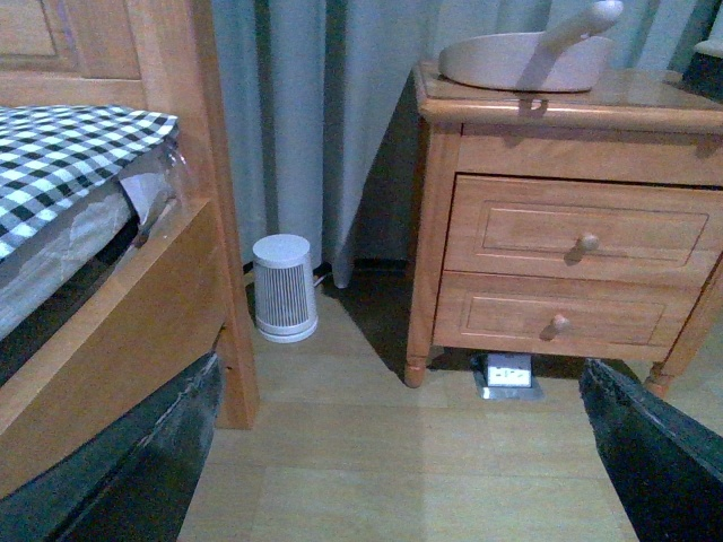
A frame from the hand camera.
longest side of the small white ribbed cylinder: 228 millimeters
farther item, the small box vs the checked cover: the small box
breadth of the small white ribbed cylinder: 121 millimeters
camera depth of the small white ribbed cylinder: 889 millimeters
